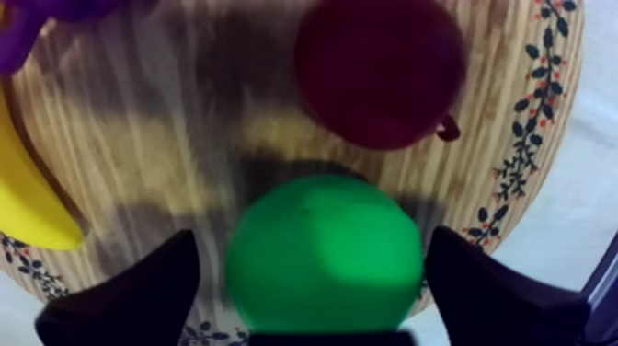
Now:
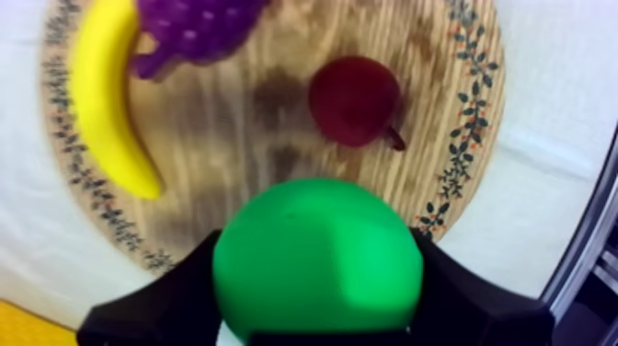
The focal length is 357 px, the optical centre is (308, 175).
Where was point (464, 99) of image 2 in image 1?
[534, 55]
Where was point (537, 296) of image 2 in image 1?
[582, 289]
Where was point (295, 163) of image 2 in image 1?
[278, 171]
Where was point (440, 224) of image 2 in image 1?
[495, 235]
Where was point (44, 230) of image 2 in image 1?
out of view
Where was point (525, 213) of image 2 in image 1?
[585, 200]
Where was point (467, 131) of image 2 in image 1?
[537, 101]
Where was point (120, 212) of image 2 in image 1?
[39, 263]
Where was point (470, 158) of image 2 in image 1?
[538, 141]
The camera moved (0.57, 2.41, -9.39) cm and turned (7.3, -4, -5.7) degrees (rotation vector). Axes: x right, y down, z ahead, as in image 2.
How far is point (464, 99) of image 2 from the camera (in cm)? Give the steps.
Same point in image 1: (534, 55)
Lens distortion: too large to triangulate
Depth by eye ≈ 21.4 cm
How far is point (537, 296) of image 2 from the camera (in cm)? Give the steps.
Same point in image 1: (582, 289)
Lens distortion: too large to triangulate
Depth by eye ≈ 28.2 cm
